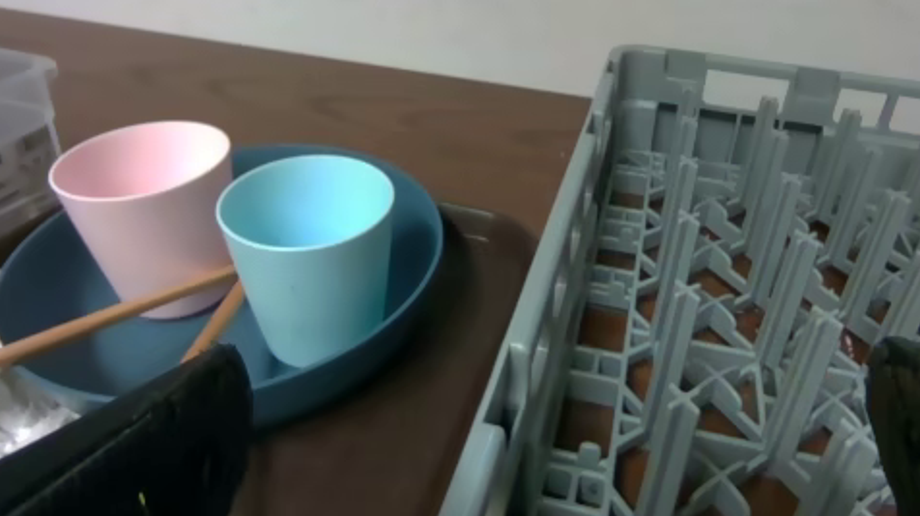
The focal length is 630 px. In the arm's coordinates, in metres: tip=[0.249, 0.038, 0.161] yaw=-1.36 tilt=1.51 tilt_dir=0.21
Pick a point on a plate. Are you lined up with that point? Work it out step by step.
Plate: at (51, 288)
Spot straight below the gripper: below the image
Error right in the image ≈ -0.234 m
Error up in the image ≈ 0.168 m
Image right, in the arm's axes = (cos(yaw), sin(yaw)) = (cos(-1.36), sin(-1.36)) = (0.209, -0.978)
Image up, in the arm's axes = (-sin(yaw), cos(yaw)) = (0.978, 0.209)
Move = error right · image right + error up · image up = -0.234 · (0.209, -0.978) + 0.168 · (0.978, 0.209) = (0.115, 0.264) m
Target = tip + move = (0.249, 0.038) + (0.115, 0.264) = (0.364, 0.302) m
Length of the move = √(0.115² + 0.264²) = 0.288 m
Lined up (within 0.02 m)? 0.288 ≥ 0.02, so no
